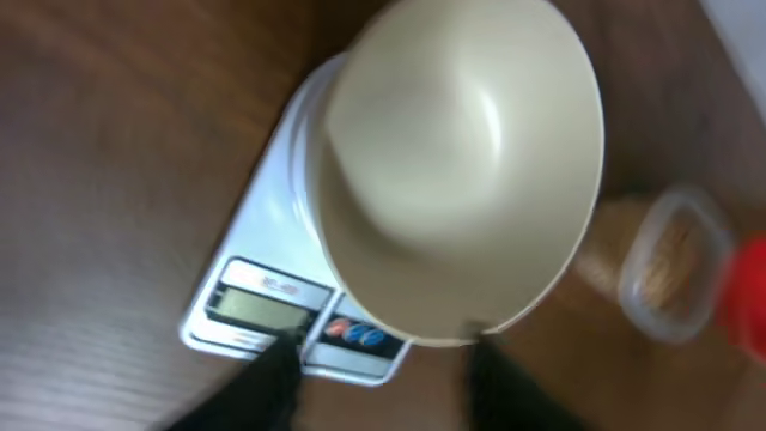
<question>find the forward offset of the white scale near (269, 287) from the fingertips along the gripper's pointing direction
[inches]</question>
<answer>The white scale near (269, 287): 4.5 in.</answer>
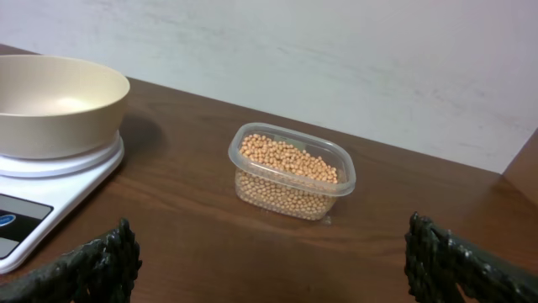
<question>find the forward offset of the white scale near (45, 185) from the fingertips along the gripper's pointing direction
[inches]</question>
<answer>The white scale near (45, 185): 6.5 in.</answer>
